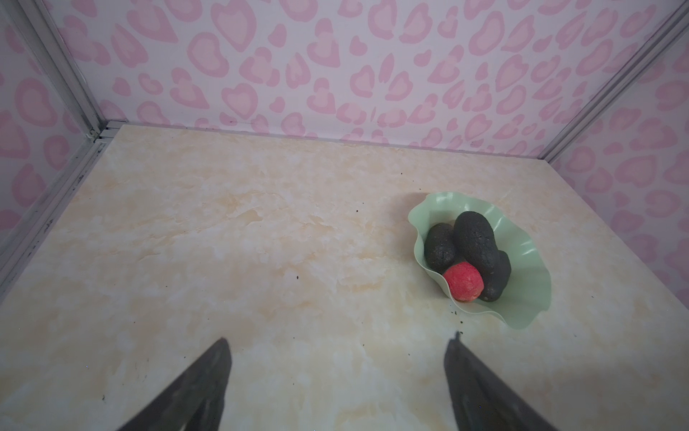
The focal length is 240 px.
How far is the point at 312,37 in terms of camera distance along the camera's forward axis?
0.461 meters

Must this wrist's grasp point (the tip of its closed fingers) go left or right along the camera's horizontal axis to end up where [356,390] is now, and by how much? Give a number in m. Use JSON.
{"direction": "right", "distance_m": 0.026}

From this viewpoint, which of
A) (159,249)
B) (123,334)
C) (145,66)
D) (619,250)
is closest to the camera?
(123,334)

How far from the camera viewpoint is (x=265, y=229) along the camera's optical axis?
15.90 inches

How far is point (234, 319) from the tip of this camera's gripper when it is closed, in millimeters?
267

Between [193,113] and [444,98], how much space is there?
0.583 meters

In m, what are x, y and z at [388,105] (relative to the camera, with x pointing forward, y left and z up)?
(0.582, -0.124, 0.246)

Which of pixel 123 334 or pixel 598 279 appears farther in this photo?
pixel 598 279

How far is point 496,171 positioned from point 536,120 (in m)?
0.188

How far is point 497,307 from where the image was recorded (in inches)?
13.97

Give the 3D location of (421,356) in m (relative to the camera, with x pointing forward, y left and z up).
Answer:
(0.329, -0.115, -0.181)

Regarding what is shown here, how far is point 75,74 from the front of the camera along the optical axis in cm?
44.4

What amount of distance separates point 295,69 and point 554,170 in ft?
2.732

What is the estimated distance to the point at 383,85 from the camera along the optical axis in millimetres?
547

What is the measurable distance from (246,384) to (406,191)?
42.6 cm

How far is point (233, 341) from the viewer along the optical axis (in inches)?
11.77

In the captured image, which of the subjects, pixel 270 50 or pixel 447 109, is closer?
pixel 270 50

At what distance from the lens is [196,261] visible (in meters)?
0.350

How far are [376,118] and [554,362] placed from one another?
0.544 m

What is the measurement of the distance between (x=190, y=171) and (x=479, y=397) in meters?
0.507

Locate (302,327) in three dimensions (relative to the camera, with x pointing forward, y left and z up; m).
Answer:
(0.323, 0.046, -0.140)

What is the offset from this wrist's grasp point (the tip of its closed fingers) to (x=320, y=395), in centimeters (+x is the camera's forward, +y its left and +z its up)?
(18.9, 1.8, -14.6)

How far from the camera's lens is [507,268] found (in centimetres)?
38.9

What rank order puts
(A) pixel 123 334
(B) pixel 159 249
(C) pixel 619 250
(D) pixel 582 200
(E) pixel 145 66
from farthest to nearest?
(D) pixel 582 200 > (C) pixel 619 250 > (E) pixel 145 66 > (B) pixel 159 249 > (A) pixel 123 334

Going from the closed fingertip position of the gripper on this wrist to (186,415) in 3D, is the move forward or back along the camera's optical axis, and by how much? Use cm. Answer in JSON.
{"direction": "back", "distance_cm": 2.6}

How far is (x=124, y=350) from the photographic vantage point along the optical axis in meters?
0.273

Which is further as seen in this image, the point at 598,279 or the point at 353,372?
the point at 598,279
